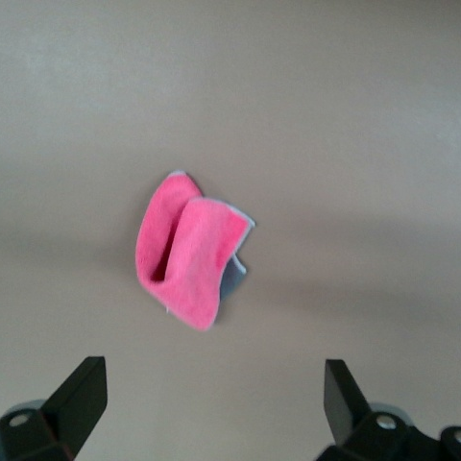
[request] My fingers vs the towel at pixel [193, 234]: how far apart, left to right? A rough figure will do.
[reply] Close to 4 cm left.
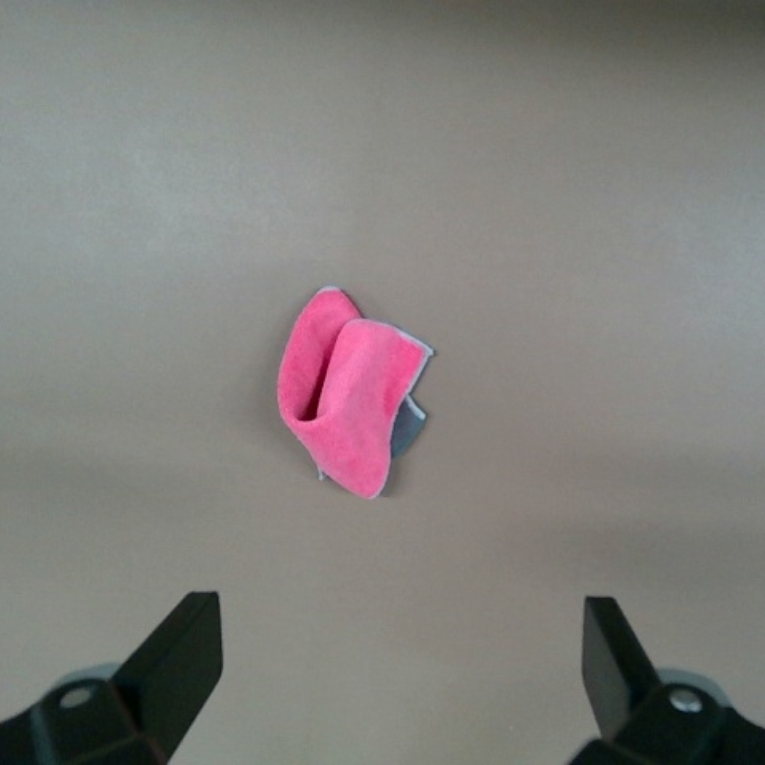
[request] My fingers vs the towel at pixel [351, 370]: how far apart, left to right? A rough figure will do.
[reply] Close to 7 cm left.
